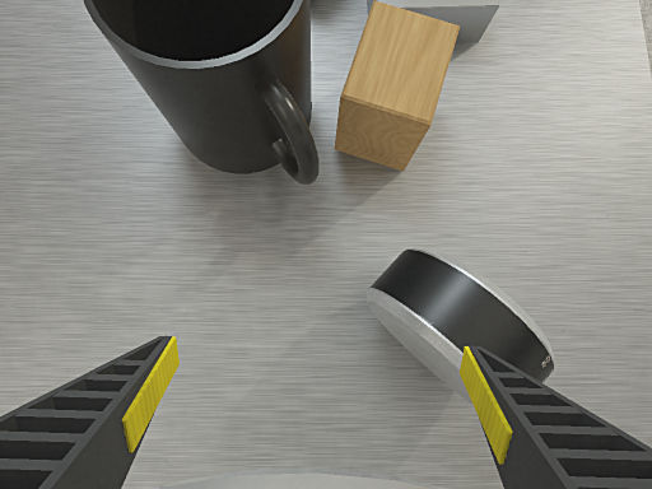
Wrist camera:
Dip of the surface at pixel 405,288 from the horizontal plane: 50 degrees
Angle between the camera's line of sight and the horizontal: 79 degrees
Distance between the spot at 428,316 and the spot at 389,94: 0.107m
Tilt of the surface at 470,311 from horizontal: 15 degrees
